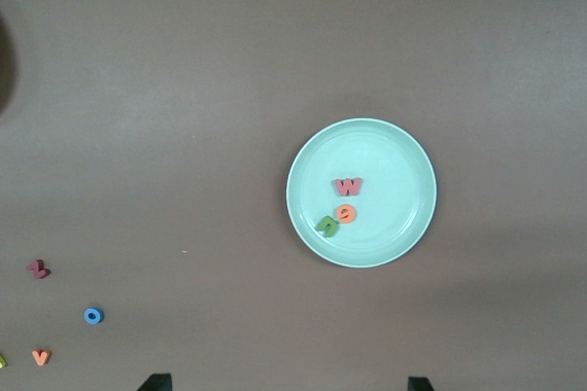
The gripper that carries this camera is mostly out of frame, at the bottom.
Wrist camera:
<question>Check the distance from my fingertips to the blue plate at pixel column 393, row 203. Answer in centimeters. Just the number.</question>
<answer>41.7</answer>
